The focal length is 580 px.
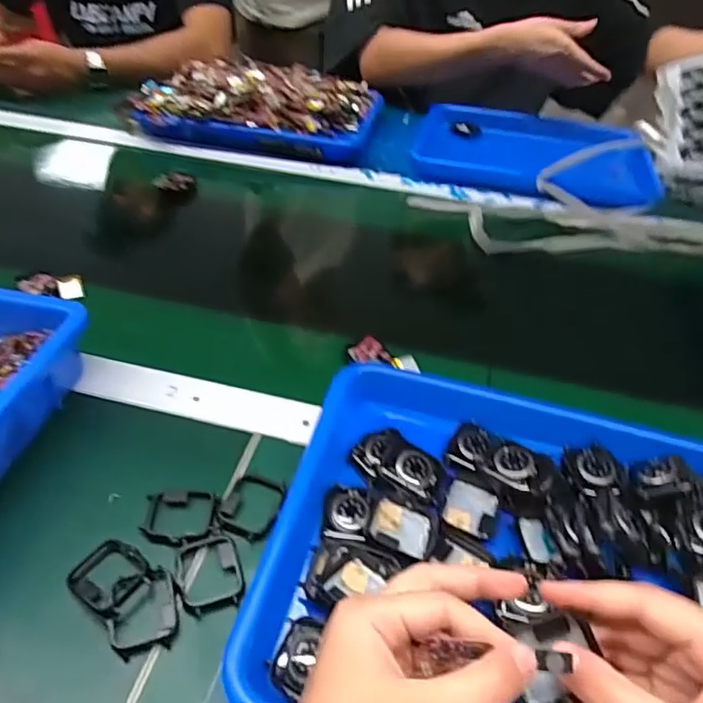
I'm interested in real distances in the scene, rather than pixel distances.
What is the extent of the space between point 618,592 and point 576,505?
0.370 feet

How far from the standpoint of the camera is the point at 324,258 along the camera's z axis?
65.08 inches

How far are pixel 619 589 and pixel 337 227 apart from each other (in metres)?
1.416

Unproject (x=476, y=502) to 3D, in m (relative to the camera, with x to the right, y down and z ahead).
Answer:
(0.082, 0.099, 0.380)

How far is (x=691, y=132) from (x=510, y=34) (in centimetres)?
28.9

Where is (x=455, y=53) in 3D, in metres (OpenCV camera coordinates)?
(0.160, -0.459, 0.896)

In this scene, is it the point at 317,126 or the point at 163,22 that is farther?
the point at 163,22

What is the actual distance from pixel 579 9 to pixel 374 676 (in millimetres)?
1205

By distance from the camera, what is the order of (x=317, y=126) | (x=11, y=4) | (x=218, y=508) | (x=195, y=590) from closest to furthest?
(x=195, y=590) → (x=218, y=508) → (x=317, y=126) → (x=11, y=4)

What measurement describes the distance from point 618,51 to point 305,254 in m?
0.871

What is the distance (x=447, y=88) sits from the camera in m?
1.109

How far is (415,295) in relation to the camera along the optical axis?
137.9cm

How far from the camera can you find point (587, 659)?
0.246 m

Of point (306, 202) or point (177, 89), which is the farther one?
point (306, 202)

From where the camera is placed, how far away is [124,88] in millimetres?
998

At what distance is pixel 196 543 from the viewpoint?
0.367m

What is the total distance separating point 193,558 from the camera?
1.184ft

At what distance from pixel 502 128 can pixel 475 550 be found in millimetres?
733

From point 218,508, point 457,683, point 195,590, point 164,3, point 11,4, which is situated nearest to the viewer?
point 457,683

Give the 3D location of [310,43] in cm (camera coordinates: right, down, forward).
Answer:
(-9.5, -72.1, 135.7)

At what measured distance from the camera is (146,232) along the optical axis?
5.031 ft

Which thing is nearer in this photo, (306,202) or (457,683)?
(457,683)

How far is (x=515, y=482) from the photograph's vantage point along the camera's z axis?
14.63 inches
